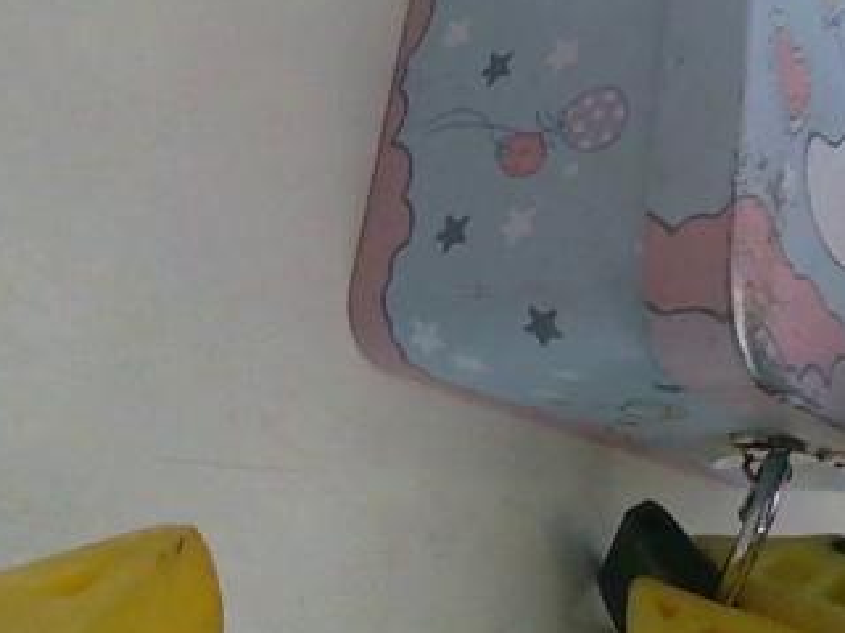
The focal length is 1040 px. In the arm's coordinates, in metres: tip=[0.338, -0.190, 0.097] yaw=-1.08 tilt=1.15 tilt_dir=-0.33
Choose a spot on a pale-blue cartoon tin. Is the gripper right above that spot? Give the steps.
Pale-blue cartoon tin: at (711, 90)
Going straight down, the gripper lands at: (66, 537)
Gap right in the picture ≈ 0.049 m
Gap up in the picture ≈ 0.061 m
Picture right, in the arm's axes = (cos(yaw), sin(yaw)) = (cos(-1.08), sin(-1.08)) = (0.471, -0.882)
Picture up, in the arm's axes = (-sin(yaw), cos(yaw)) = (0.882, 0.471)
Move = gap right × picture right + gap up × picture up = 0.049 × (0.471, -0.882) + 0.061 × (0.882, 0.471) = (0.077, -0.014) m
New position = tip + move = (0.338, -0.190) + (0.077, -0.014) = (0.415, -0.204) m
Length of the move = √(0.077² + (-0.014)²) = 0.078 m
Lined up (within 0.02 m)? 0.078 ≥ 0.02, so no
